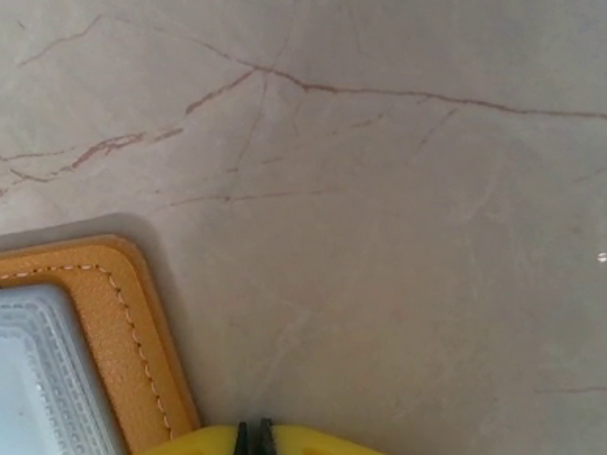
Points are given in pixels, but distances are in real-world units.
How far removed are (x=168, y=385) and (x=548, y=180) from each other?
5.6 cm

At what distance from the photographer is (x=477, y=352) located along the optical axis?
0.266ft

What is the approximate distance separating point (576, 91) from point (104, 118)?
0.05 metres

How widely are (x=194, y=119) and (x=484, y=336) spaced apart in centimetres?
4.5

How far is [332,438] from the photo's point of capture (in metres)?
0.08

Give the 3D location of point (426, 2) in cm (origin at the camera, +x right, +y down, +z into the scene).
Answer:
(1.3, -2.4, 6.5)

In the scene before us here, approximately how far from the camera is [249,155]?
0.07 metres

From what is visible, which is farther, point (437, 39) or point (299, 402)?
point (299, 402)

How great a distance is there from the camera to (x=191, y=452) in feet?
0.26

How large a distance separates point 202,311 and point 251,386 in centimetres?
1.4

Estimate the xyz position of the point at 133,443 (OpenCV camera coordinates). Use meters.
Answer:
(-0.025, 0.032, 0.090)

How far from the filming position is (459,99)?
6.9 cm

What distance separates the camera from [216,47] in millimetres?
70

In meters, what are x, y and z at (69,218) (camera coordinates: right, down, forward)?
(-0.032, -0.001, 0.081)

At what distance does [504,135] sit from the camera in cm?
7.0

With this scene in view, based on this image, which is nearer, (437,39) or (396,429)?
(437,39)

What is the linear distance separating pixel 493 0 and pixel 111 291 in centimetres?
5.8

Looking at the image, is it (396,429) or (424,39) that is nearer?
(424,39)

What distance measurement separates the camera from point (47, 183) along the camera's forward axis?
0.08 metres

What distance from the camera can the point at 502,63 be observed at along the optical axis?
6.7 cm
